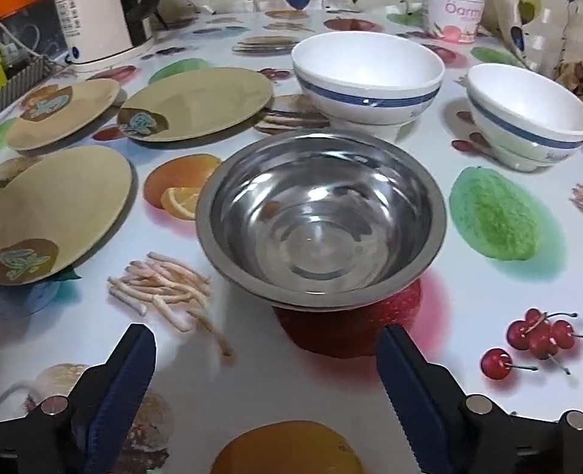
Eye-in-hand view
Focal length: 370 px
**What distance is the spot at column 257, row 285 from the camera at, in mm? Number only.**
155

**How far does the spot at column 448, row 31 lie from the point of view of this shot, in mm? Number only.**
461

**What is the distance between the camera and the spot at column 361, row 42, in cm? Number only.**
27.0

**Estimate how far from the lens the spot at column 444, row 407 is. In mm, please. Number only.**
72

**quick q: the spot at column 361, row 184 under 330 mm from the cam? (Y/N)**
Y

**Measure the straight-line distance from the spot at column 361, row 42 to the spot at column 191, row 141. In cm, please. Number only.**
16.6

